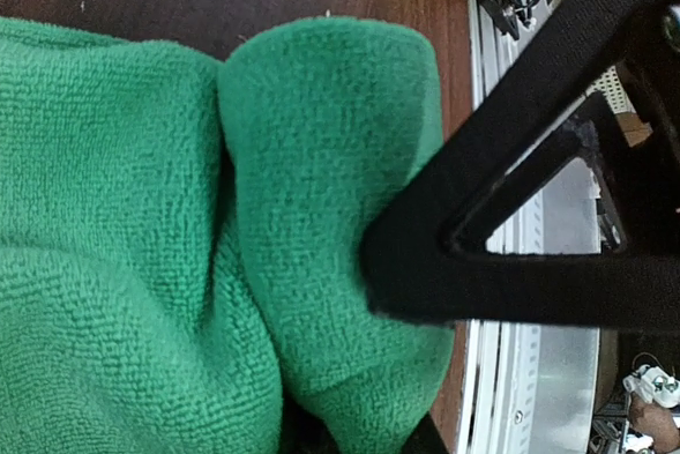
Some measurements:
<question>Give me the depth of the green cloth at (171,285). Use millimeters.</question>
<answer>roughly 65mm</answer>
<question>You're looking through the wrist camera. How would you move to aim straight at the green cloth (millimeters)?</question>
<answer>left: 37mm / up: 47mm</answer>
